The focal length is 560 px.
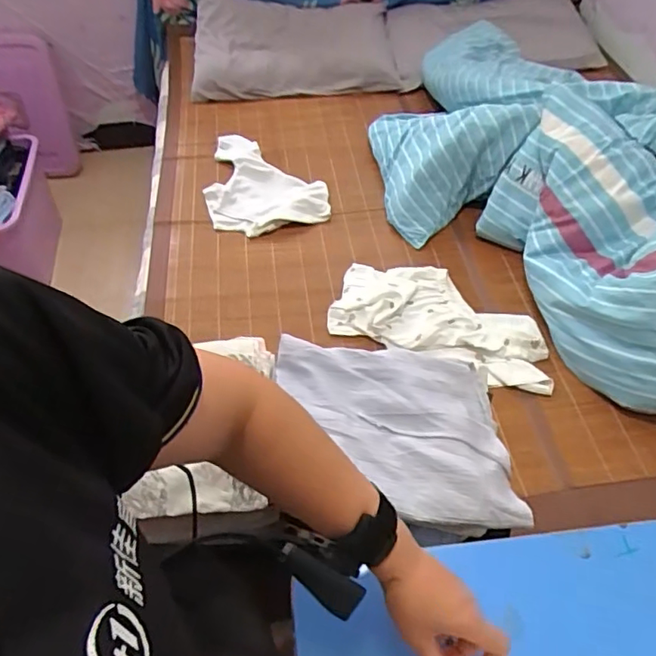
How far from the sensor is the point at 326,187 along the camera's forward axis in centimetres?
153.3

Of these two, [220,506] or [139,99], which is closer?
[220,506]

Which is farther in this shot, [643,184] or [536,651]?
[643,184]

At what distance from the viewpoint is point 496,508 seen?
2.130 feet

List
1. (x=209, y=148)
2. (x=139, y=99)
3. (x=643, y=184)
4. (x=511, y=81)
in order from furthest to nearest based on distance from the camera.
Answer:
1. (x=139, y=99)
2. (x=209, y=148)
3. (x=511, y=81)
4. (x=643, y=184)

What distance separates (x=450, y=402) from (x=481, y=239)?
78.0 cm

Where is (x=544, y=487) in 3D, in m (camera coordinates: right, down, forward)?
(0.378, 0.277, 0.969)

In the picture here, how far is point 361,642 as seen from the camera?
0.546 meters

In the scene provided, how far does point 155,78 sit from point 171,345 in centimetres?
218.8

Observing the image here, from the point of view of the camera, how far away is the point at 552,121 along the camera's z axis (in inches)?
48.25

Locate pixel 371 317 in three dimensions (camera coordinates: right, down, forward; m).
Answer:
(0.095, -0.024, 1.210)

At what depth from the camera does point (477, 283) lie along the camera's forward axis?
131.5 cm

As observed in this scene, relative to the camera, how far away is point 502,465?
692 mm

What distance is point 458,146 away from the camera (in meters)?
1.377

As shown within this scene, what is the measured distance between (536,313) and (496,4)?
1382 mm

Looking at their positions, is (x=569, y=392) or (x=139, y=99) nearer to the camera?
(x=569, y=392)

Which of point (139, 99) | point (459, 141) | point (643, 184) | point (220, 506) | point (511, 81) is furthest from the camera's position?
point (139, 99)

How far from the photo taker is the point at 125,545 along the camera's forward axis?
230 mm

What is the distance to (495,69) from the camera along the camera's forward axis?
1.749 metres

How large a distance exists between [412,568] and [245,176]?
1.308 meters

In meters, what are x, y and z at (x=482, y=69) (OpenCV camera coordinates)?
(0.494, -0.828, 1.777)

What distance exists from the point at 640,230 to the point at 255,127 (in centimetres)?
122.6

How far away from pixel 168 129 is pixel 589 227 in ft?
4.157
